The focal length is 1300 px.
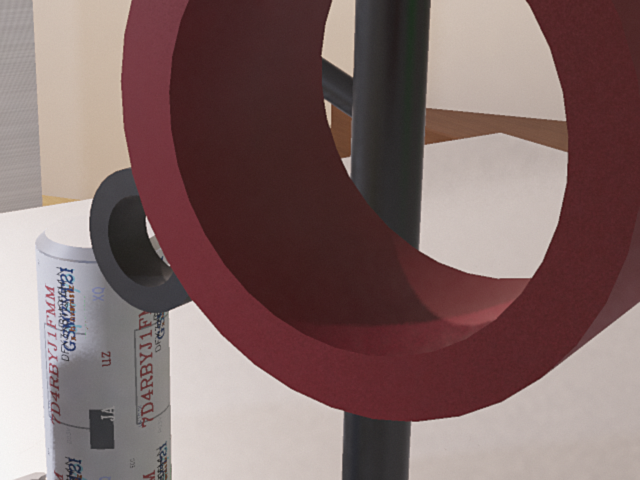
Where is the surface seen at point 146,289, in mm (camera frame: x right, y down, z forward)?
(-59, 17, 442)

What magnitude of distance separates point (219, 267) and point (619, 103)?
82mm

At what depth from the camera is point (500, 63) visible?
3.083m

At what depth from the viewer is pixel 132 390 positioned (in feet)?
1.714

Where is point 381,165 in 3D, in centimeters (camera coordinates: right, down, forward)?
(1.7, -2.1, 36.2)

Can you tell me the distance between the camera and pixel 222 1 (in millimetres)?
230

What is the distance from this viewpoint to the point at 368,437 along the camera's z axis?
0.389m

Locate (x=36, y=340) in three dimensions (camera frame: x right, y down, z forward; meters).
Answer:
(-0.166, 0.059, 0.758)

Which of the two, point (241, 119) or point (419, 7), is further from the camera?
point (419, 7)

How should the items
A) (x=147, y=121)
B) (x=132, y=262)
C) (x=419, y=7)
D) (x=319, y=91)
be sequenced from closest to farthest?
1. (x=147, y=121)
2. (x=319, y=91)
3. (x=419, y=7)
4. (x=132, y=262)

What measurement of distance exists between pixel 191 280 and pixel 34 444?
1.391 ft

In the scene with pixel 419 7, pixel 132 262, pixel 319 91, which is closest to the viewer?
pixel 319 91

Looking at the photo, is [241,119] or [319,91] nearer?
[241,119]

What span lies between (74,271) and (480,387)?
1.049ft

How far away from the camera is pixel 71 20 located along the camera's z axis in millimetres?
3446

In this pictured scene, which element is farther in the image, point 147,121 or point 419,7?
point 419,7

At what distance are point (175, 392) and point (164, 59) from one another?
1.584 feet

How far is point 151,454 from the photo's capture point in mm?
538

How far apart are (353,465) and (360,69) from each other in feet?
0.397

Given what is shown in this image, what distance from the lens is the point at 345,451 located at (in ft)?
1.302

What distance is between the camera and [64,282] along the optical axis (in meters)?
0.506

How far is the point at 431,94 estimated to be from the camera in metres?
3.164

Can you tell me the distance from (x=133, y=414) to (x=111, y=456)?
2.0cm
